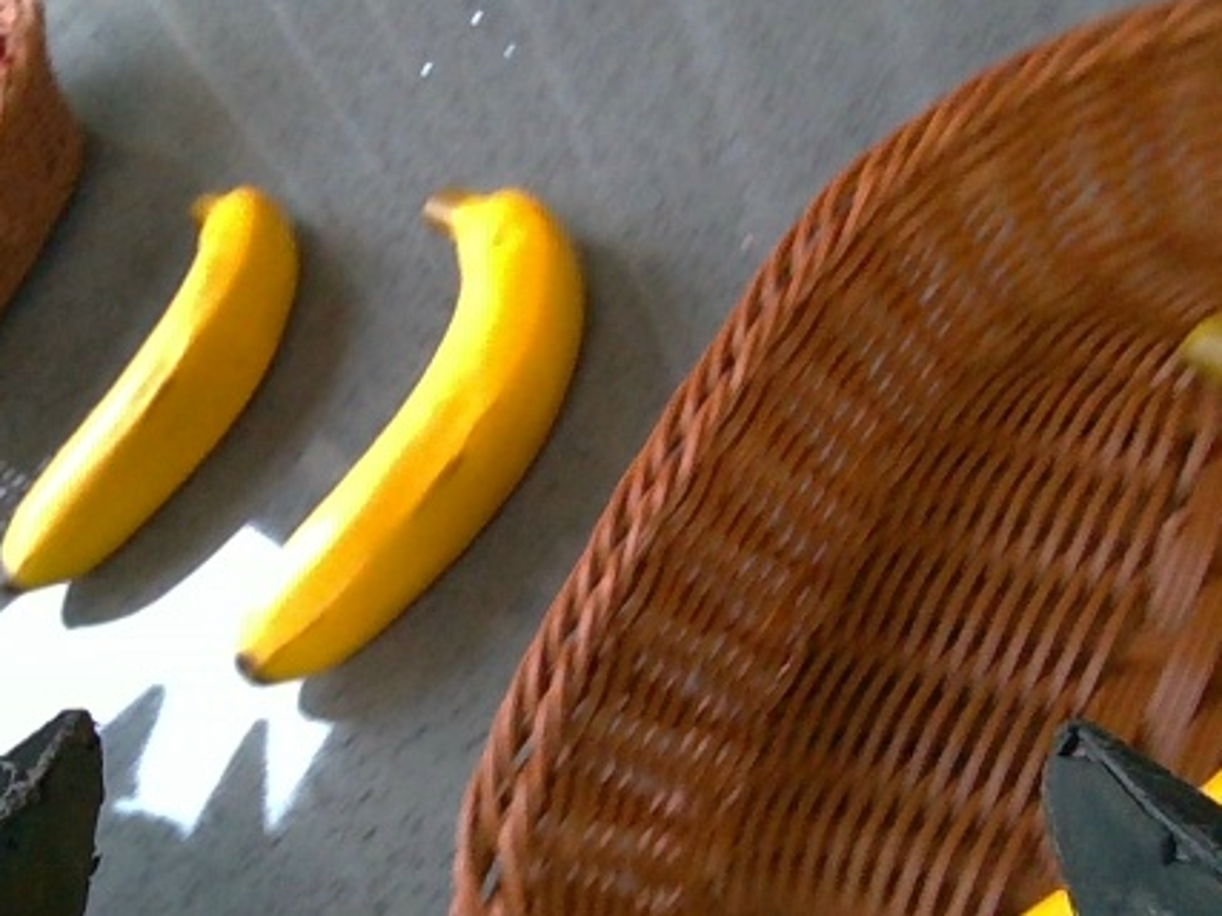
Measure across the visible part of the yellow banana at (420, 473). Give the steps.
True size ≈ 15.3 cm
Endpoints: (338, 662), (539, 203)
Apparent size = √((539 − 338)² + (662 − 203)²) = 501 px
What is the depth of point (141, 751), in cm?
35.7
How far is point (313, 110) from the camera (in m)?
0.497
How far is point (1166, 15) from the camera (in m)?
0.246
